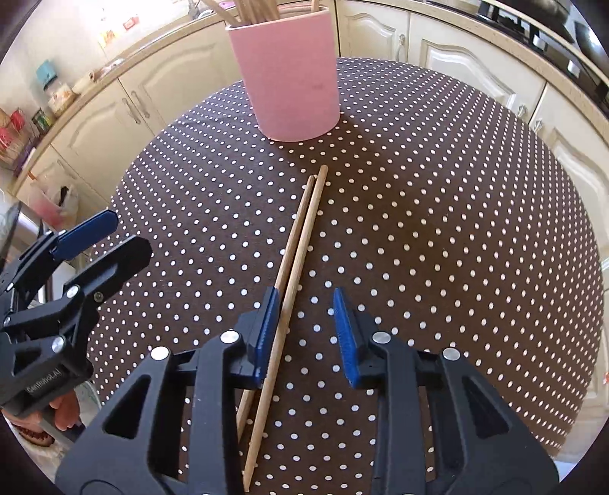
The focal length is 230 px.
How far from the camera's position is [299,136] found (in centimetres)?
18.6

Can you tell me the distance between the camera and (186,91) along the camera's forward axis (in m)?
0.675

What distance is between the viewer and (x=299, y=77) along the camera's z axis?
138mm

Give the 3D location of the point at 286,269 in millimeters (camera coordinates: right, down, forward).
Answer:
(-12, 21, 138)

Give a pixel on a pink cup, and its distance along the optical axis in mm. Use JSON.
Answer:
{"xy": [289, 76], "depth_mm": 136}

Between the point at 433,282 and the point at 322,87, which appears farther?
the point at 322,87

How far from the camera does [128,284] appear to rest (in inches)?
5.93

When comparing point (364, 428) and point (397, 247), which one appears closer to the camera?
point (364, 428)

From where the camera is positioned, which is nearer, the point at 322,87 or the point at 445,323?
the point at 445,323

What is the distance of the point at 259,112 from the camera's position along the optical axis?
0.176 metres

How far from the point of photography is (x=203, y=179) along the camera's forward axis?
7.40 inches

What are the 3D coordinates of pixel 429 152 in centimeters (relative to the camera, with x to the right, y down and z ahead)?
(10.3, -6.8, 16.7)

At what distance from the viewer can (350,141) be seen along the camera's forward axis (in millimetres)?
182

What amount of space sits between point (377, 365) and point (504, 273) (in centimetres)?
12.2

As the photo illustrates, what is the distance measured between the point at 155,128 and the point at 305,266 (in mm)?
943

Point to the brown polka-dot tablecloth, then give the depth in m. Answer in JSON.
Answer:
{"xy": [437, 229], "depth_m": 0.137}

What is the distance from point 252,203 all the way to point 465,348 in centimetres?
17.2

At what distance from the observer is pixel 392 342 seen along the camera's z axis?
2.86 inches

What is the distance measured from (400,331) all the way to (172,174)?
0.233 m
